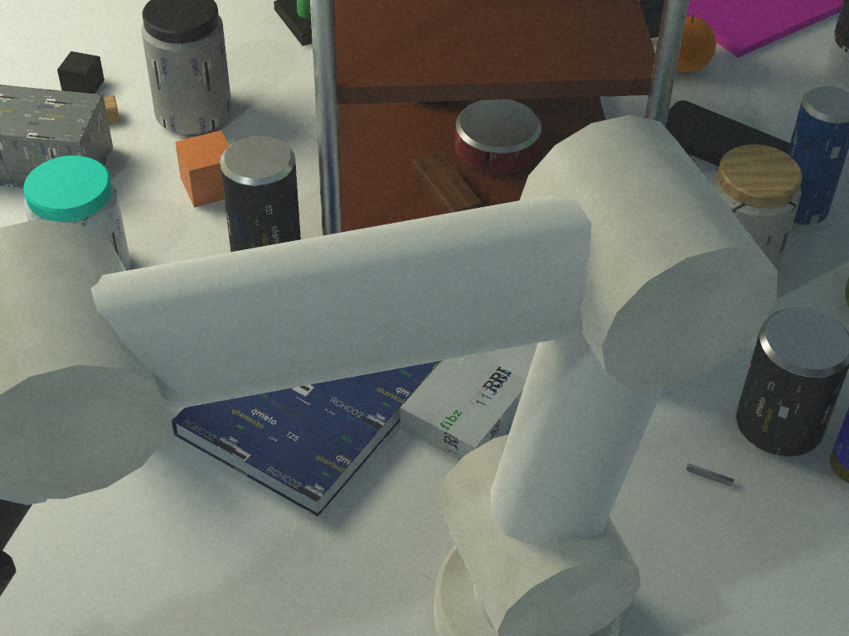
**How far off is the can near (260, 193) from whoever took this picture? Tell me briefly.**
Maybe 46.7 in.

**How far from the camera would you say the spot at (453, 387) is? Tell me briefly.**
About 45.0 in.

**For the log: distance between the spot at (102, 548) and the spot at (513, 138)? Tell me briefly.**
~22.0 in

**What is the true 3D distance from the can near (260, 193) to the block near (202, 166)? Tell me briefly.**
Roughly 5.5 in in a straight line.

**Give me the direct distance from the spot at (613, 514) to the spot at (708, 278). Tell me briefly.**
16.6 in

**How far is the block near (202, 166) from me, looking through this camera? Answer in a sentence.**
That's 51.3 in.

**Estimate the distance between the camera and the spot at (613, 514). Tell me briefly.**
Roughly 43.0 in.

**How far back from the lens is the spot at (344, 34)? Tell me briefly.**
46.9 in.

